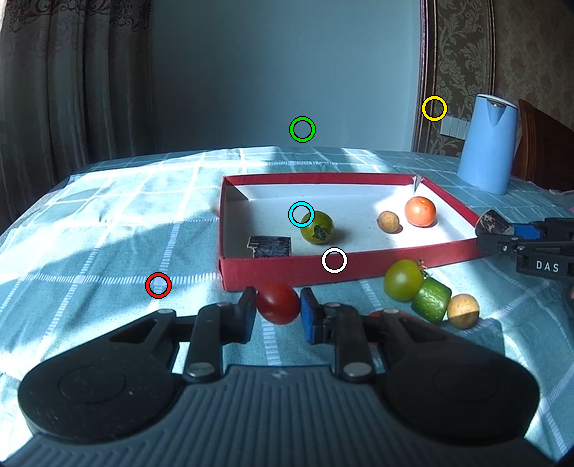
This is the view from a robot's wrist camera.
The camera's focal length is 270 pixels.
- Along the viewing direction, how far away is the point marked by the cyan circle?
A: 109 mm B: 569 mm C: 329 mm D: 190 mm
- C
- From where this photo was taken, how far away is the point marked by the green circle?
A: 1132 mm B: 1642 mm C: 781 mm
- A
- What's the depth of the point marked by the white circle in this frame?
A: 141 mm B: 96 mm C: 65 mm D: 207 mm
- D
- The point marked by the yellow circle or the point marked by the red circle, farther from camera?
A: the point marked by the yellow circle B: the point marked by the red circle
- A
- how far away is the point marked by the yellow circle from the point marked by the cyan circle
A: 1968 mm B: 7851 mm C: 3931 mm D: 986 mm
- D
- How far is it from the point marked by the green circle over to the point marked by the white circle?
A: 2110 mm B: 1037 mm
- B
